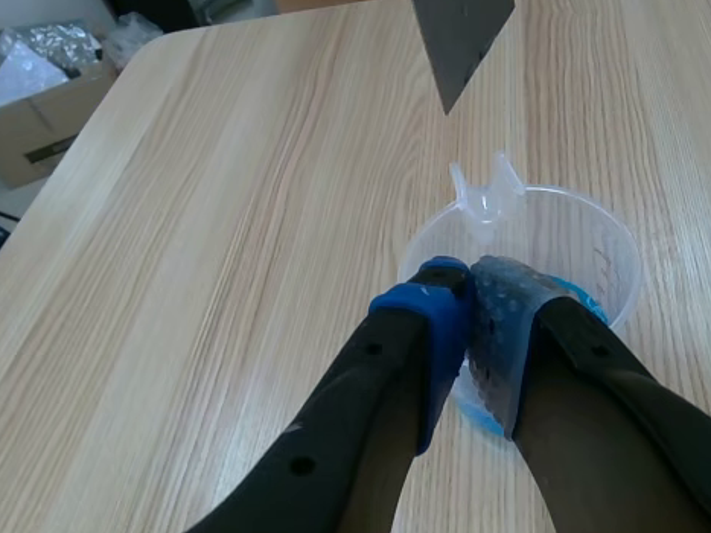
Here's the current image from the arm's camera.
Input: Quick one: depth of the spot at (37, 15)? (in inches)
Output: 85.7 in
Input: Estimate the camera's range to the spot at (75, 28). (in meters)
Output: 2.099 m
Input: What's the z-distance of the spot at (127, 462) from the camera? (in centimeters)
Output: 32.5 cm
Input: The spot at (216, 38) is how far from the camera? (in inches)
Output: 25.2 in
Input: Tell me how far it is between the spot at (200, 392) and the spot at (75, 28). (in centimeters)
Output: 212.7 cm
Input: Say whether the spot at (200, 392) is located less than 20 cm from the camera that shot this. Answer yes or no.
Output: No
